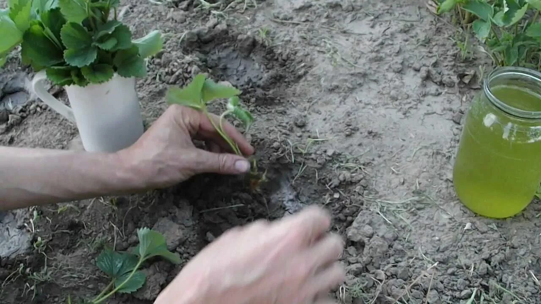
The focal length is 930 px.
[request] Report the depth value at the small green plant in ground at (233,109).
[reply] 111.5 cm
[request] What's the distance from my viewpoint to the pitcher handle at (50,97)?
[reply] 114.5 cm
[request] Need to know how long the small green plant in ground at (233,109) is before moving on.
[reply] 14.3 cm
